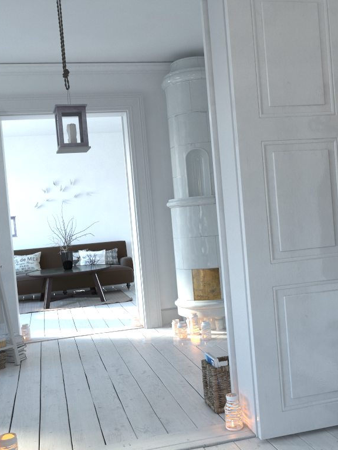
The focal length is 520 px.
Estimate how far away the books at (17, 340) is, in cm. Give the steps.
Opposite edges: (5, 340), (24, 340)
Physical span ≈ 16.3 cm
Apparent span = 24 - 5 = 19 px
Distance = focal length · physical span / apparent span = 520 · 16.3 / 19 = 446.1 cm
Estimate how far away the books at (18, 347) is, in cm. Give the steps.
Opposite edges: (3, 347), (26, 345)
Physical span ≈ 20.8 cm
Apparent span = √((26 - 3)² + (347 - 345)²) = 23 px
Distance = focal length · physical span / apparent span = 520 · 20.8 / 23 = 470.3 cm
